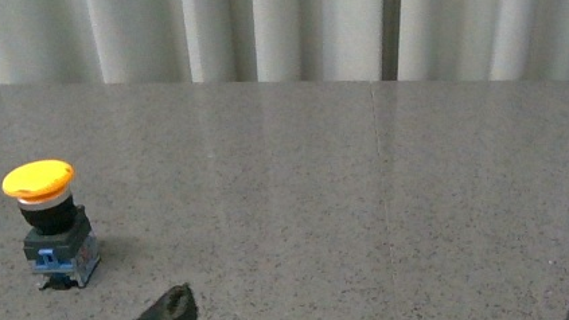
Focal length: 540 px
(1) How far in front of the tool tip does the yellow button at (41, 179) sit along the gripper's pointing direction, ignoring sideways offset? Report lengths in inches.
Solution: Looks like 7.5 inches.
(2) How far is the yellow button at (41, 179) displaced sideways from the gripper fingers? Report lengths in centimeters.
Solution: It's 17.2 centimeters left.
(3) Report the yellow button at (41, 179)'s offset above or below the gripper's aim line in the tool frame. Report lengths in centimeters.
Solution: You'd move 8.5 centimeters down.
